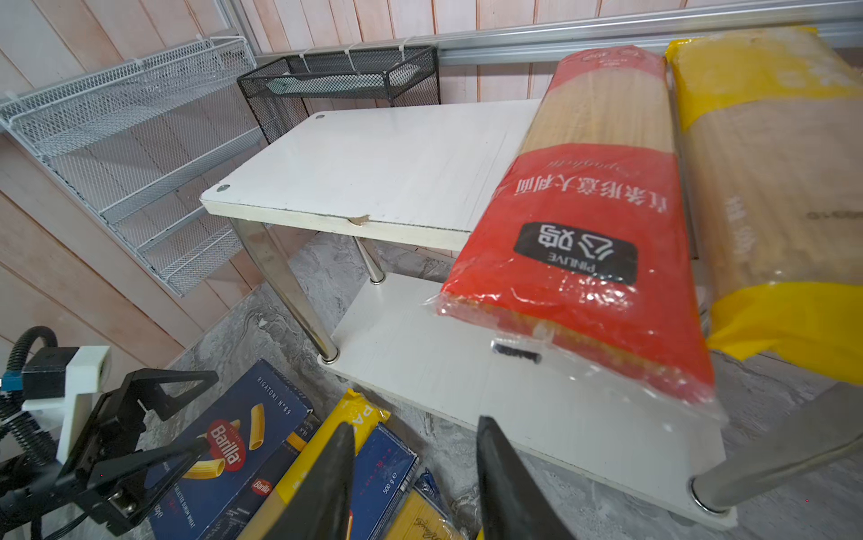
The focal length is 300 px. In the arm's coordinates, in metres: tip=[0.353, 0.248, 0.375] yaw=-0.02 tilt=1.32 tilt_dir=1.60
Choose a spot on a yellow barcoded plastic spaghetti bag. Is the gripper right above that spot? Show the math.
Yellow barcoded plastic spaghetti bag: pixel (768, 91)
Spot straight below the gripper: below the picture
Gap right in the picture ≈ 0.201 m
Gap up in the picture ≈ 0.139 m
Picture right, in the arm's axes = (cos(yaw), sin(yaw)) = (cos(-0.02), sin(-0.02)) = (1.000, -0.020)
Picture up, in the arm's axes = (-sin(yaw), cos(yaw)) = (0.020, 1.000)
Move = gap right · picture right + gap up · picture up = 0.201 · (1.000, -0.020) + 0.139 · (0.020, 1.000) = (0.204, 0.135) m
Goal = tip + move = (0.353, 0.248) + (0.204, 0.135) = (0.557, 0.383) m
Distance to move = √(0.204² + 0.135²) = 0.245 m
Lined up (within 0.02 m)? 0.245 ≥ 0.02, so no
